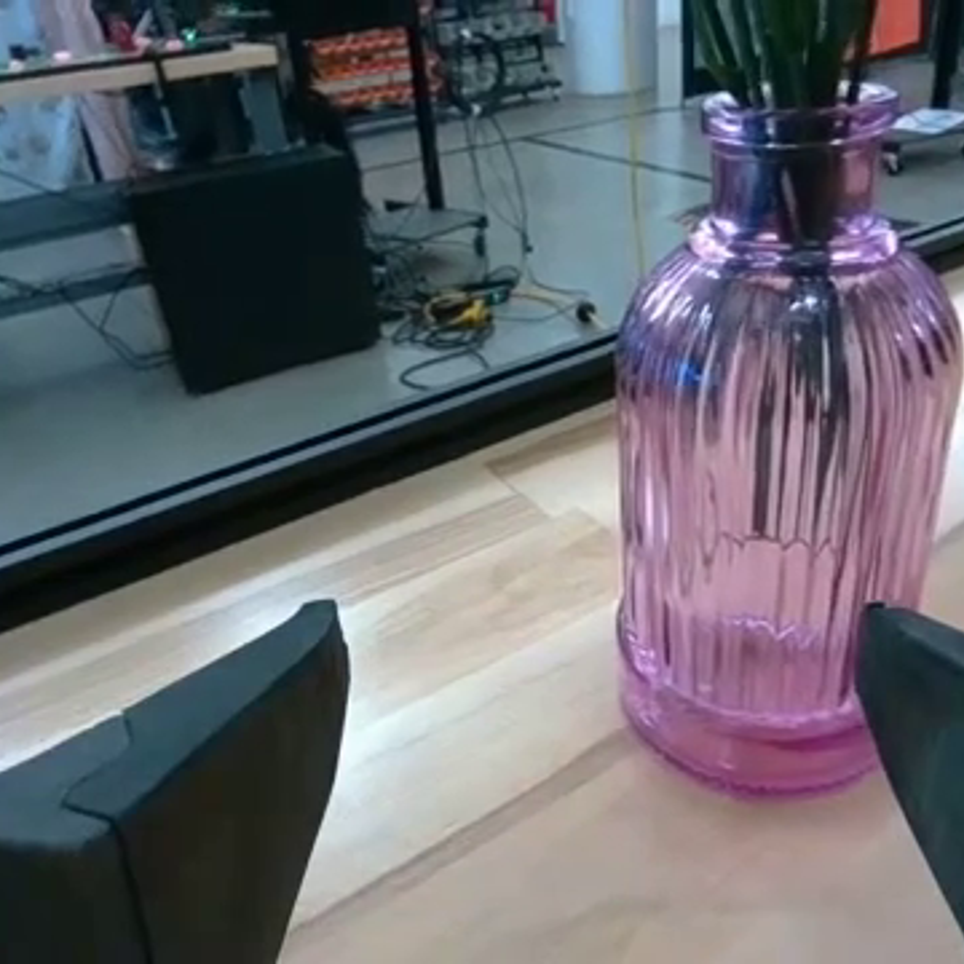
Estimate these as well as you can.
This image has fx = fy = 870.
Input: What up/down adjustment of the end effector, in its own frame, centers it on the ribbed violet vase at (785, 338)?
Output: The gripper should go 3.0 cm up.
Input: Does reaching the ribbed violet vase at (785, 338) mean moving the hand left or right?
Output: Right.
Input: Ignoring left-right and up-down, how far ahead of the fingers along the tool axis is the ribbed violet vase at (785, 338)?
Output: It's 4.4 cm.
